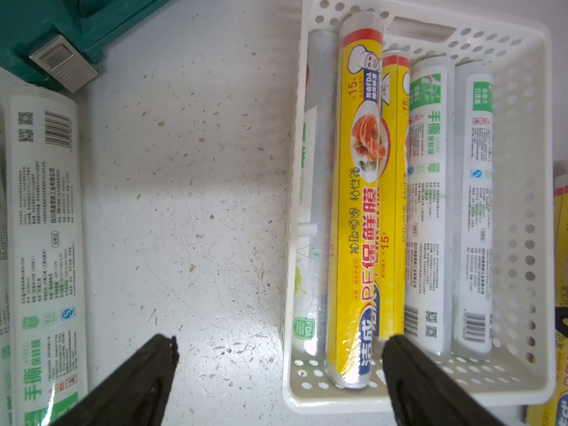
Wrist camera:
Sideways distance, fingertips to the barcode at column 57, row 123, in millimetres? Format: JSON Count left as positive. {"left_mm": 195}
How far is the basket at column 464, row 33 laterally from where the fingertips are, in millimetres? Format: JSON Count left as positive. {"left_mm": -188}
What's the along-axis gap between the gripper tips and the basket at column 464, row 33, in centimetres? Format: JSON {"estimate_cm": 23.0}
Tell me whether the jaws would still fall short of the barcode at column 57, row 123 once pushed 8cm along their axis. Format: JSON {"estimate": true}
